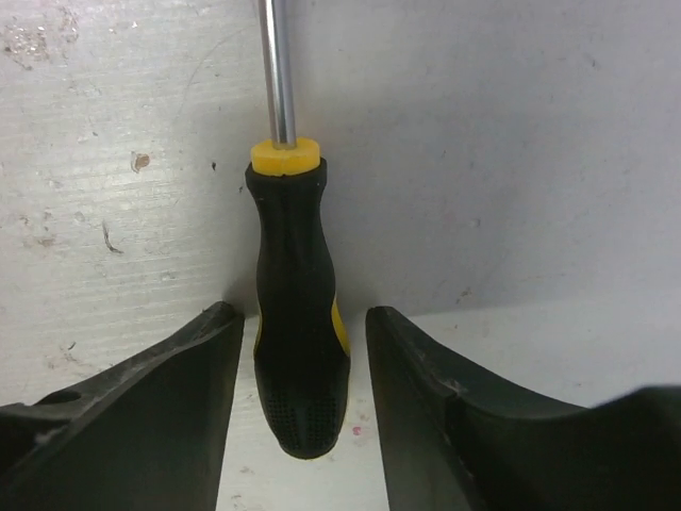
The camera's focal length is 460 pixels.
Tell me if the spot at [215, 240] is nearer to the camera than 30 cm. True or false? True.
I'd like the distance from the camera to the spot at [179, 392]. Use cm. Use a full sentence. The range from the camera to the spot at [179, 392] is 8.3 cm.
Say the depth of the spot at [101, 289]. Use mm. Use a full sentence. The spot at [101, 289] appears at a camera distance of 138 mm.
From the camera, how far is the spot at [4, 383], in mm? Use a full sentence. The camera sees the spot at [4, 383] at a depth of 157 mm.
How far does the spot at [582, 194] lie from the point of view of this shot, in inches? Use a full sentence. The spot at [582, 194] appears at a camera distance of 5.3 in.
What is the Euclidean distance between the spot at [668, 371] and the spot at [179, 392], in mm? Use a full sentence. Between the spot at [668, 371] and the spot at [179, 392], the distance is 181 mm.
